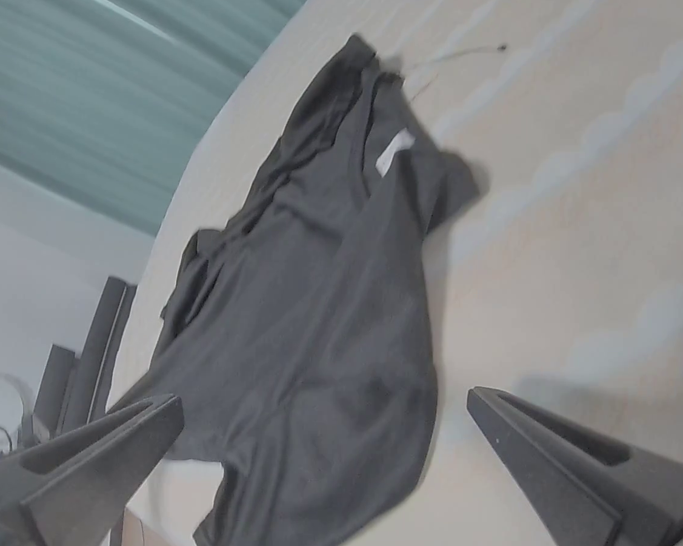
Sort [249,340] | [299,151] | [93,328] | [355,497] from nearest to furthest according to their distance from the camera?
[355,497], [249,340], [299,151], [93,328]

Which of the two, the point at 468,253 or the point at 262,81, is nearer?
the point at 468,253

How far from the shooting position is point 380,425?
13.6 cm

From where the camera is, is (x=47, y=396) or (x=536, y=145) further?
(x=47, y=396)

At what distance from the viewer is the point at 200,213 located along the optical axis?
61.8 cm

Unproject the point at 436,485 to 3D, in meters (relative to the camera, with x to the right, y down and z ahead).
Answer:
(0.040, 0.089, 0.116)

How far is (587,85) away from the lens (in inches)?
4.56

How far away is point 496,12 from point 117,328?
8.415 feet

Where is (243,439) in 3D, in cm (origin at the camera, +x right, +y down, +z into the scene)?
(-6.8, 12.0, 20.6)

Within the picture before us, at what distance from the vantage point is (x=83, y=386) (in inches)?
63.54

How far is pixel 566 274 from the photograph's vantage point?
109 mm

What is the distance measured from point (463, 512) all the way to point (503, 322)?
0.08 m

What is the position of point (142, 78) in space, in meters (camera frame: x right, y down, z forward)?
(-1.079, -1.044, 1.307)

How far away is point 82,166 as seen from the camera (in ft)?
5.63

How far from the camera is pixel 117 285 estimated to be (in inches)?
81.38

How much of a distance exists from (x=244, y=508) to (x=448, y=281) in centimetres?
19.3

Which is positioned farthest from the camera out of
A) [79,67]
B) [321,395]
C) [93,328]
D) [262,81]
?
[93,328]

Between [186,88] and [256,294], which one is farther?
[186,88]

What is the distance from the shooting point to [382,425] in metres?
0.14

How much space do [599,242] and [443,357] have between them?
8.0 centimetres

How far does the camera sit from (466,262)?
0.14 m

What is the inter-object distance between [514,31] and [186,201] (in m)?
0.92

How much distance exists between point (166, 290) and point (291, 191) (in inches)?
17.91
